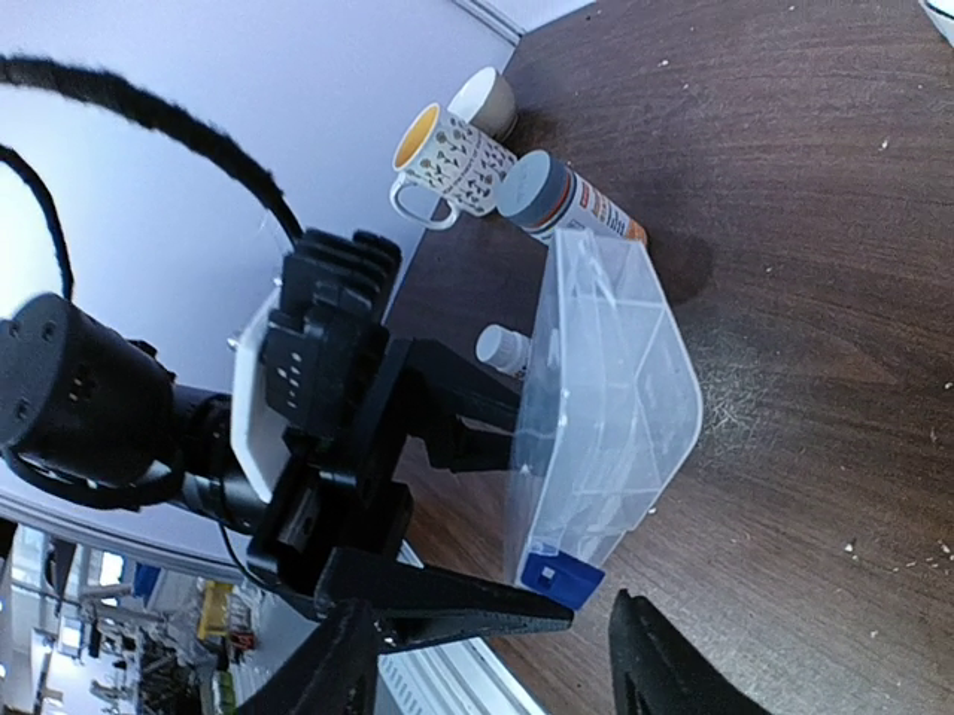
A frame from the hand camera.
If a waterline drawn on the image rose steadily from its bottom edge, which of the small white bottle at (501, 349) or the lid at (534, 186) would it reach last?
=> the lid
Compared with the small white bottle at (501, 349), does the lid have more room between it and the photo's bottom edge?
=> yes
